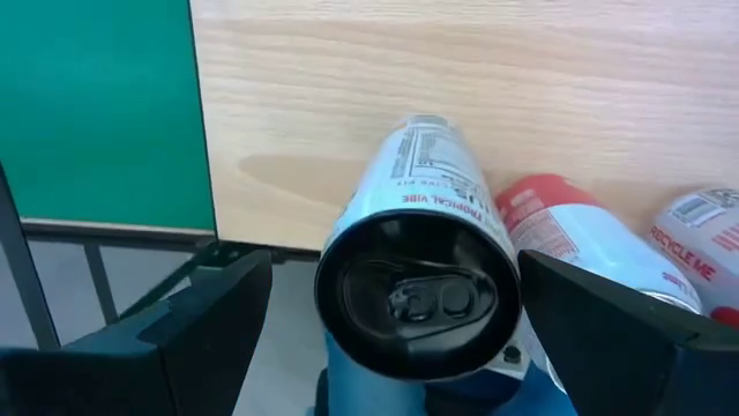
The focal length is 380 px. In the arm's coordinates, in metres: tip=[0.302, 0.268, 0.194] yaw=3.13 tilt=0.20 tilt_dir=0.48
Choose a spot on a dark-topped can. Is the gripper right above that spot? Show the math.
Dark-topped can: pixel (422, 277)
Spot straight below the gripper: (405, 273)
Gap right in the picture ≈ 0.005 m
Gap up in the picture ≈ 0.005 m
Picture right, in the arm's axes = (cos(yaw), sin(yaw)) = (cos(3.13), sin(3.13)) = (-1.000, 0.012)
Picture up, in the arm's axes = (-sin(yaw), cos(yaw)) = (-0.012, -1.000)
Move = gap right × picture right + gap up × picture up = 0.005 × (-1.000, 0.012) + 0.005 × (-0.012, -1.000) = (-0.005, -0.005) m
New position = tip + move = (0.302, 0.268) + (-0.005, -0.005) = (0.297, 0.263) m
Distance to move = √((-0.005)² + (-0.005)²) = 0.007 m
Lined up (within 0.02 m)? 0.007 < 0.02, so yes
